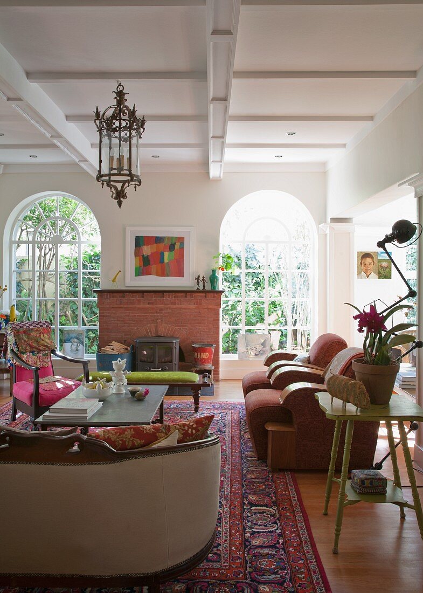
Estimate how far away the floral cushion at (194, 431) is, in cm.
223.0
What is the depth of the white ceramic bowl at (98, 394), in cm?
410.5
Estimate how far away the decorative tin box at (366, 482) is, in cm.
282.2
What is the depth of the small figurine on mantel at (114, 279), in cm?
717.6
